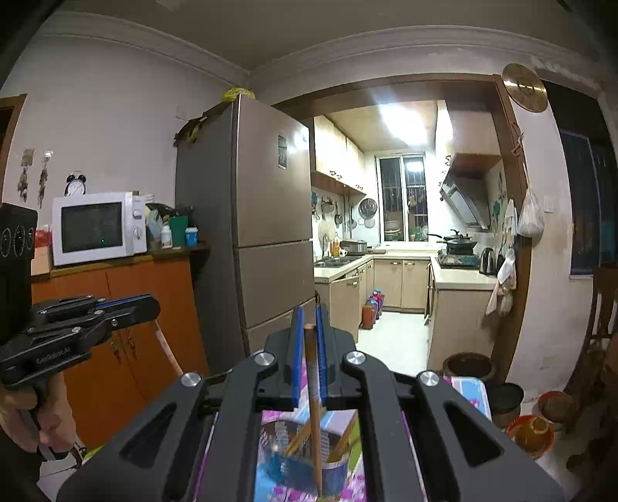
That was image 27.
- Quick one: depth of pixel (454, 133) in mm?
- I'd say 1233 millimeters.
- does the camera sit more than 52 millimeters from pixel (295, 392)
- Yes
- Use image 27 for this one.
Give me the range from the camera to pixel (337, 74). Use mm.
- It's roughly 1272 millimeters from the lens.
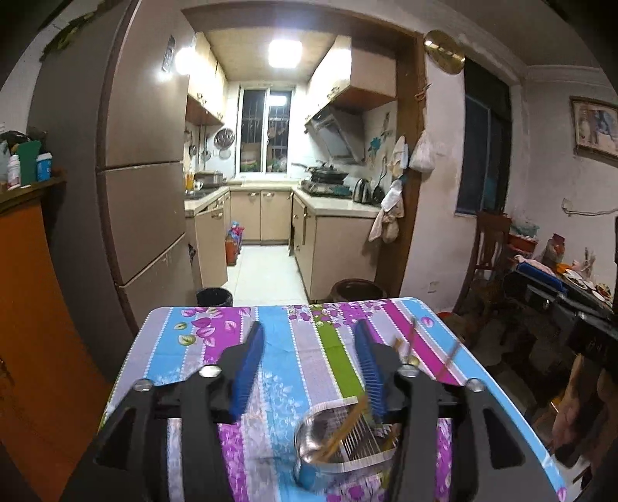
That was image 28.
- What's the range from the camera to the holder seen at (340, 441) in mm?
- Approximately 210 millimeters.
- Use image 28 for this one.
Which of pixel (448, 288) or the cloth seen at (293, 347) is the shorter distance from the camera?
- That would be the cloth seen at (293, 347).
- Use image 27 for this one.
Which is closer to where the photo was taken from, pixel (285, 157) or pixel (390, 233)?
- I'd say pixel (285, 157).
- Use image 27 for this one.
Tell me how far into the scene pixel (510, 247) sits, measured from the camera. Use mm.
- Somewhere near 1034 millimeters.
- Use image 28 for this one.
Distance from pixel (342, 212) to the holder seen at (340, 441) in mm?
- Approximately 1476 millimeters.
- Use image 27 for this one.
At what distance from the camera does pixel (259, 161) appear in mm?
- Somewhere near 982 millimeters.
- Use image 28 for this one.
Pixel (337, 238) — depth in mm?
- Maybe 1636 millimeters.
